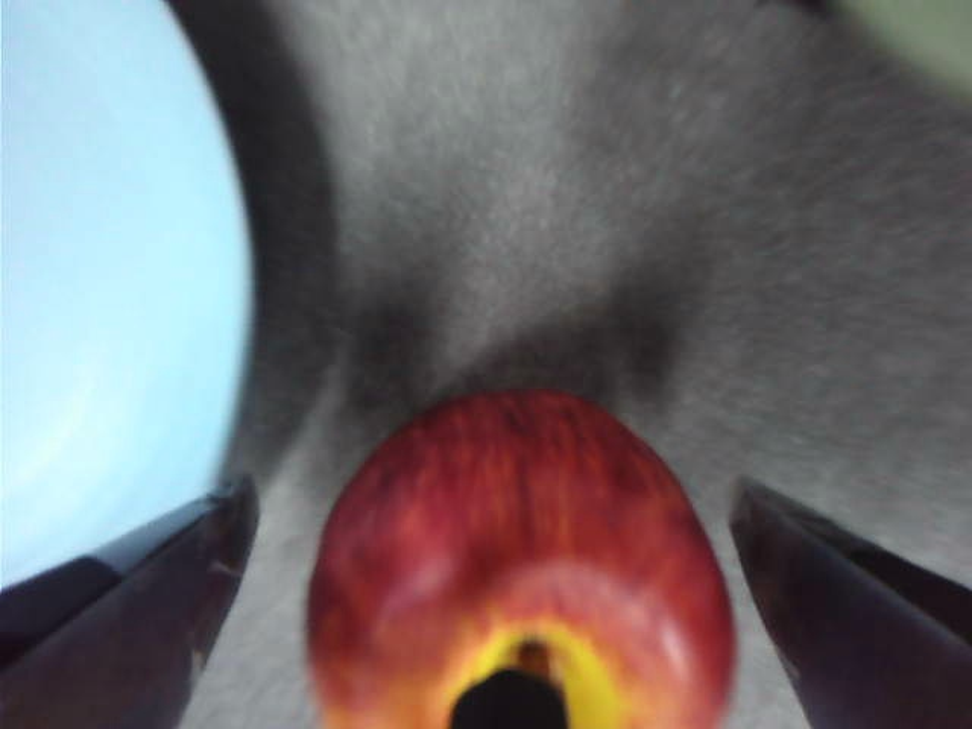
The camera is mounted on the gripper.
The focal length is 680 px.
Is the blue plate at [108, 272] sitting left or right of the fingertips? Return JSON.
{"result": "left"}
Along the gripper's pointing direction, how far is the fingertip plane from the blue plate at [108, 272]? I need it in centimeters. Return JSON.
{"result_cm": 2.9}
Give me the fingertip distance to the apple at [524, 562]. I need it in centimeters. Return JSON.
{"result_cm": 4.2}
